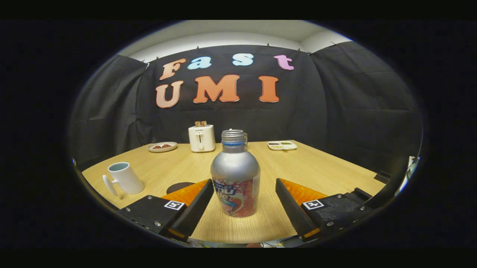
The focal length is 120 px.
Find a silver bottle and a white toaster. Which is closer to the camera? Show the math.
Silver bottle: at (234, 175), depth ≈ 14.4 cm
White toaster: at (201, 137), depth ≈ 67.5 cm
Comparison: 14.4 < 67.5
Closer: silver bottle
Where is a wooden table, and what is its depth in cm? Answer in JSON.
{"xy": [320, 167], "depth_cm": 34.6}
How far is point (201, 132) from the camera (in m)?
0.67
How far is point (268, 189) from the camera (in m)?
0.27
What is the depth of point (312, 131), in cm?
88.7
